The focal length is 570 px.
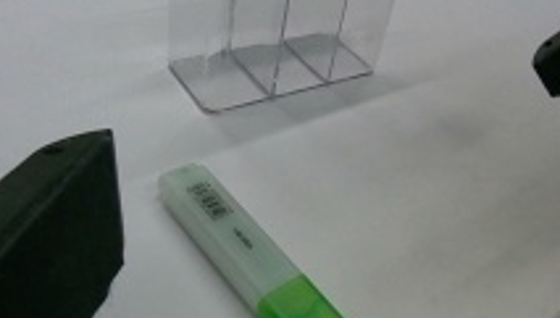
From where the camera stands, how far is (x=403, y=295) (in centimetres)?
24.8

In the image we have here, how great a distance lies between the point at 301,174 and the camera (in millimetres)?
298

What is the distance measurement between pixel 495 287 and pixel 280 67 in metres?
0.164

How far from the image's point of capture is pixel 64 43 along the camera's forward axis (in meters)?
0.361

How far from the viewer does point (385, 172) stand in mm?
308

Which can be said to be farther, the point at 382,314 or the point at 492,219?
the point at 492,219

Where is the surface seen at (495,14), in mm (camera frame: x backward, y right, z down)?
(-486, 190, -128)

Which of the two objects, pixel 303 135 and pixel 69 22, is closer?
pixel 303 135

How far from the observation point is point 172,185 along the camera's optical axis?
0.861 ft

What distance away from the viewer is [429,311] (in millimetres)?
244

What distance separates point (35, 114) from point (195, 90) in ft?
0.280

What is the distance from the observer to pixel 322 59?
34.3 cm

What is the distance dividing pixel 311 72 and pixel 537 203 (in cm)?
14.9

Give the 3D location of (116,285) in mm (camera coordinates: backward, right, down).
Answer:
(-235, -65, 50)

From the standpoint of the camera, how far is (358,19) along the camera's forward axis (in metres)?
0.339

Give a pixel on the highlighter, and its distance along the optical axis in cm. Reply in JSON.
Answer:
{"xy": [264, 274], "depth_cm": 22.9}

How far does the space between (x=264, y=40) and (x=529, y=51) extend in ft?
0.816

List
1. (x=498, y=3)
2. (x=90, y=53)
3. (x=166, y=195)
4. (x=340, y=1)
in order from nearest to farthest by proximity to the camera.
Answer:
1. (x=166, y=195)
2. (x=340, y=1)
3. (x=90, y=53)
4. (x=498, y=3)
